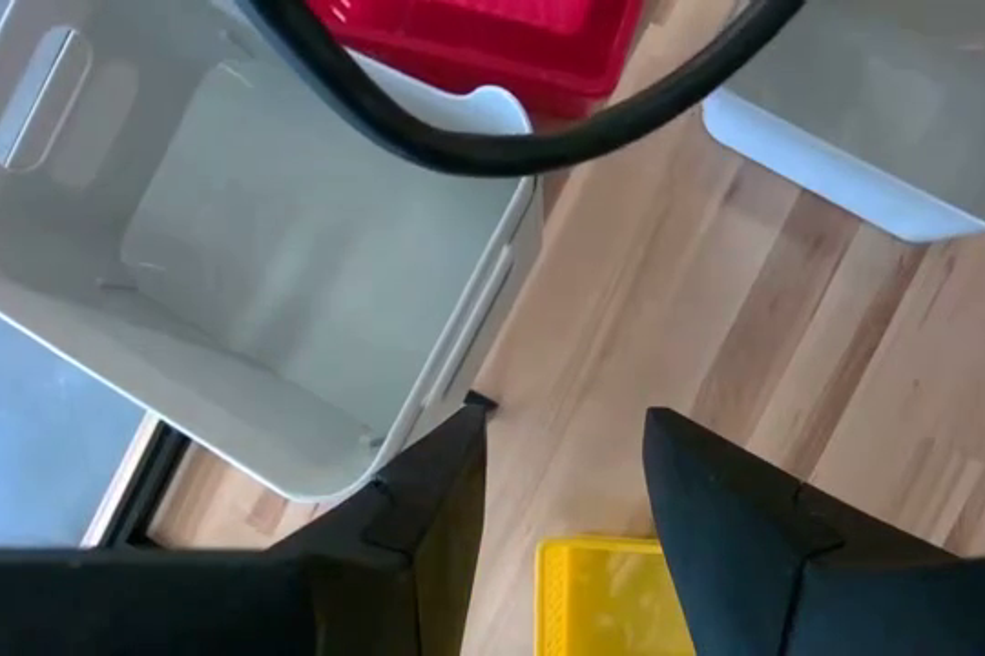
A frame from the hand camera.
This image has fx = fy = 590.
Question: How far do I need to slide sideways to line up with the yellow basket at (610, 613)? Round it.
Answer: right: 5 cm

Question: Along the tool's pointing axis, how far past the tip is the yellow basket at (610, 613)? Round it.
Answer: 21 cm

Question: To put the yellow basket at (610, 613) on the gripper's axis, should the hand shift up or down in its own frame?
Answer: down

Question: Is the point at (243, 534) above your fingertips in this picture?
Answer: no

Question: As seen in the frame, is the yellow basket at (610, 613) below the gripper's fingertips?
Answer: yes

